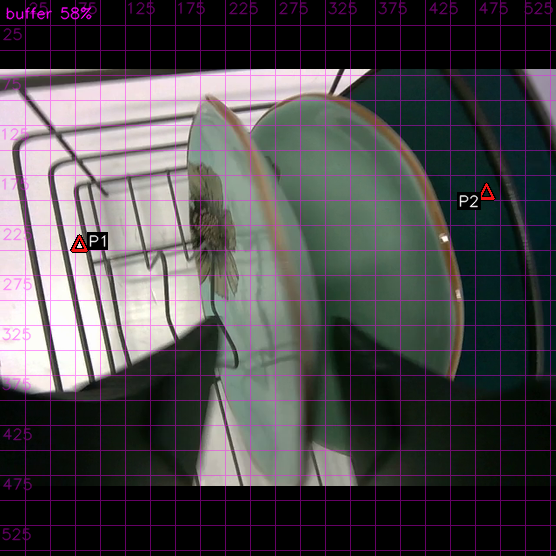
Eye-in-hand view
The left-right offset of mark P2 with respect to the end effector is 0.080 metres right.
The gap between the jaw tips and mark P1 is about 0.205 metres.
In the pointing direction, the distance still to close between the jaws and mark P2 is 0.028 metres.
